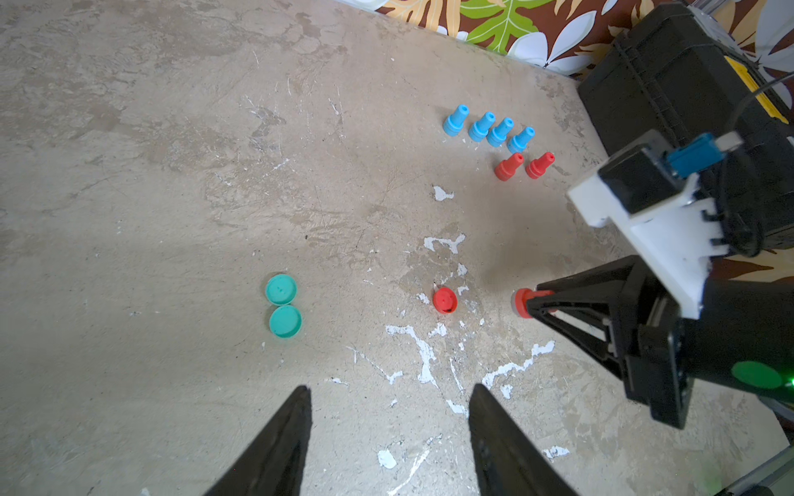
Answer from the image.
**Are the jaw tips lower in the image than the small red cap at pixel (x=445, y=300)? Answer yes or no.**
Yes

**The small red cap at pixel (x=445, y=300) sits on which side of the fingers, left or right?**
Right

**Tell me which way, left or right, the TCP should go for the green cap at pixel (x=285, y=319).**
Left

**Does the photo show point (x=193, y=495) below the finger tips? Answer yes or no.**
Yes

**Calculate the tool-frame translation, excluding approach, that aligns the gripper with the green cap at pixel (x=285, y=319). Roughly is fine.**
4 in to the left / 3 in down

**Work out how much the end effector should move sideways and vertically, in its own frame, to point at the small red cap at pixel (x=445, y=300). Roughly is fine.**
2 in to the right / 4 in down

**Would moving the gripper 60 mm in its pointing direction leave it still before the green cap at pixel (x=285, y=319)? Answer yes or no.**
Yes

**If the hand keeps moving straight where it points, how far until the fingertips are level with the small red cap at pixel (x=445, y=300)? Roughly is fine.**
7 in

